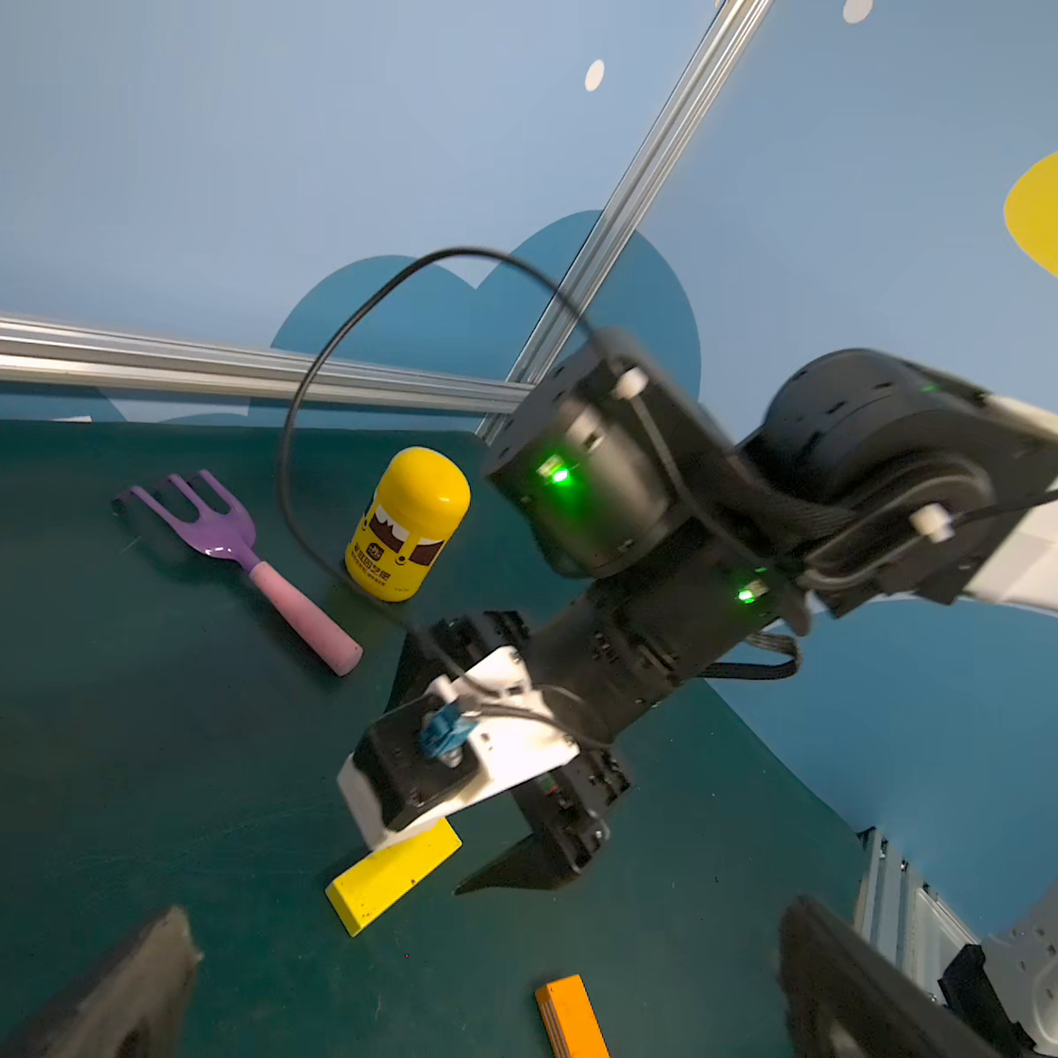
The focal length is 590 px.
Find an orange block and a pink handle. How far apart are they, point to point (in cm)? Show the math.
Orange block: pixel (562, 1019), depth ≈ 33.7 cm
Pink handle: pixel (332, 644), depth ≈ 41.8 cm
Offset across the image ≈ 24.2 cm
Depth offset = 41.8 - 33.7 = 8.1 cm
Distance = sqrt(offset across the image^2 + depth offset^2) = sqrt(24.2^2 + 8.1^2) = 25.5 cm
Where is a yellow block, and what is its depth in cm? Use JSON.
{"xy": [380, 879], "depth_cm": 33.4}
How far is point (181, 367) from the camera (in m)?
0.439
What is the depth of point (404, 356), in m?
0.653
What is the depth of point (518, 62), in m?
0.507
